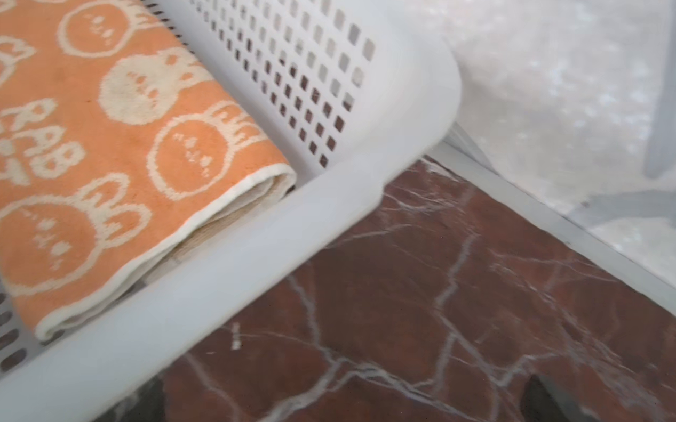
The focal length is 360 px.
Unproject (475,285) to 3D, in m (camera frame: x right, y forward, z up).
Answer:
(0.079, 0.211, -0.040)

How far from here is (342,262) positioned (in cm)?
20.7

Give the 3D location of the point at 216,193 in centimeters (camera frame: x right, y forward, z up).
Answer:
(-6.2, 18.3, 0.9)

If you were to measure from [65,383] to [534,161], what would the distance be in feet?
0.872

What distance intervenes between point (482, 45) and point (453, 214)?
0.099 metres

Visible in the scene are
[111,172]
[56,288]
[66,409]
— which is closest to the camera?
[66,409]

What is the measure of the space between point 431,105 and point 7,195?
0.663 feet

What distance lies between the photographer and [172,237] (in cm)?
17.4

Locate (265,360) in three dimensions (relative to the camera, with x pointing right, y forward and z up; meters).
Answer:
(-0.035, 0.182, -0.068)

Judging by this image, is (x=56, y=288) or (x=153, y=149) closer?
(x=56, y=288)

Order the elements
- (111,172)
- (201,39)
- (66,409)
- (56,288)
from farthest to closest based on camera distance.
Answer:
1. (201,39)
2. (111,172)
3. (56,288)
4. (66,409)

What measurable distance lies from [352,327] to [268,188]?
0.082 metres

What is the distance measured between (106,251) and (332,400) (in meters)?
0.125

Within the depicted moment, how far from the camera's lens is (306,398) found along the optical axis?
177mm

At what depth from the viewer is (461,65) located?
9.08 inches

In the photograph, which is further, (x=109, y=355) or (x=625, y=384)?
(x=625, y=384)

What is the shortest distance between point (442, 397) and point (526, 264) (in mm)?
92

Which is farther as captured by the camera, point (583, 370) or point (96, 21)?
point (96, 21)

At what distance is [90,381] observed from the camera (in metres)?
0.079

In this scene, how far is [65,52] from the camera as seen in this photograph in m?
0.215

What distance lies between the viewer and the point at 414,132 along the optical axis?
121 mm

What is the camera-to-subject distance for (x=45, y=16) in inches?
8.81

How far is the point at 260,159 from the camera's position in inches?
7.50
